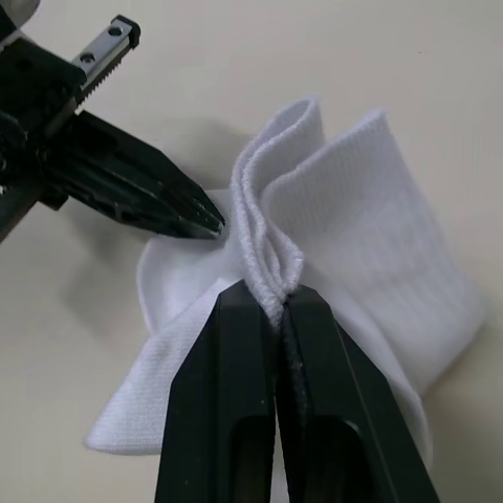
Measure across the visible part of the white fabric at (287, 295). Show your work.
Actual size ~ 13.5 cm
Edge pixels: (144, 252), (463, 348)
Size in pixels = sqrt((463 - 144)**2 + (348 - 252)**2) = 333 px
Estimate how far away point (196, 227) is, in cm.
15.9
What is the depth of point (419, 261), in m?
0.119
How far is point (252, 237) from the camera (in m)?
0.090
